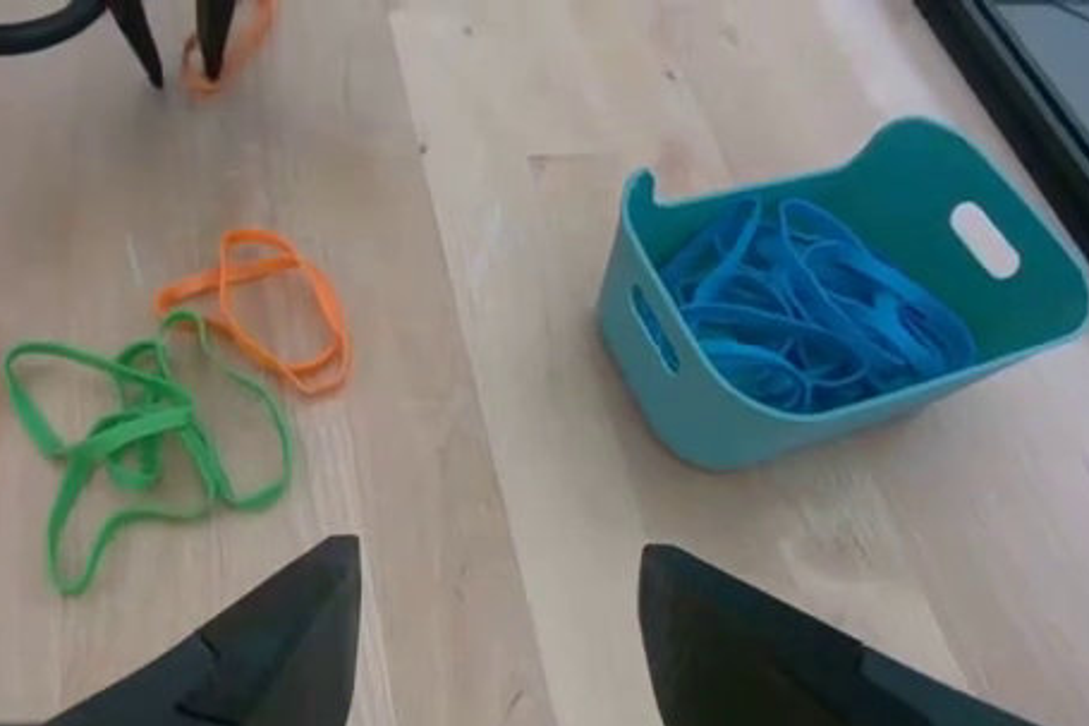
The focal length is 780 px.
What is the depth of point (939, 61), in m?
0.407
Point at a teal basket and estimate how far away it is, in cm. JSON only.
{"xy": [917, 176], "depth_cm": 29.7}
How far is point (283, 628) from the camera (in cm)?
7.5
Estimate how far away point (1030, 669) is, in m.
0.259
